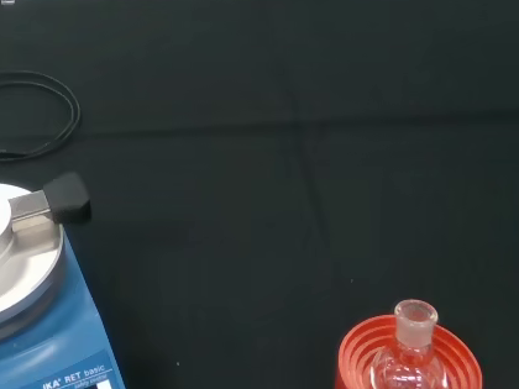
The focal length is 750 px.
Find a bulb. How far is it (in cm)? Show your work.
Position in the image: (407, 369)
Endpoints: (375, 357), (436, 357)
Size in the image = 436 - 375 = 61 px
Real size ~ 4.0 cm
Depth = focal length * real size / size in the image = 750 * 4.0 / 61 = 49.2 cm
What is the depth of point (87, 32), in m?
0.960
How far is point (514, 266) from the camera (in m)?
0.651
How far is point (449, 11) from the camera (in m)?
0.984
